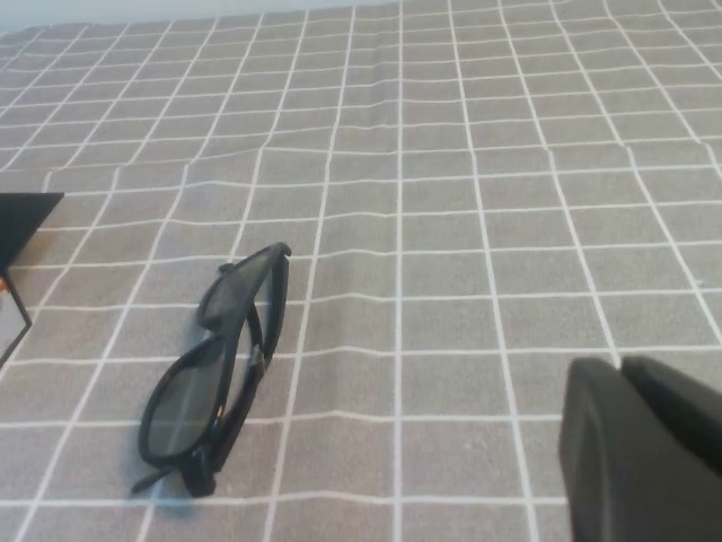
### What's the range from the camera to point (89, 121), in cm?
Maybe 55.6 cm.

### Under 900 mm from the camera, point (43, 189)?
yes

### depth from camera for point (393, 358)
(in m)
Somewhere near 0.321 m.

